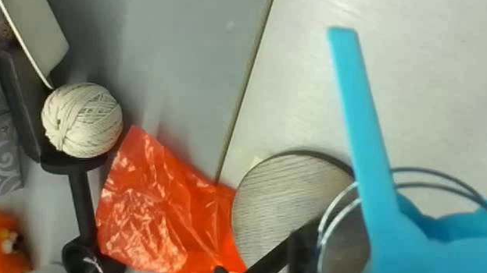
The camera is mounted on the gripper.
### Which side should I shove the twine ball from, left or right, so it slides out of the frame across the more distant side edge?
left

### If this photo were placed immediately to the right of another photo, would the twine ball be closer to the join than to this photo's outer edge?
yes

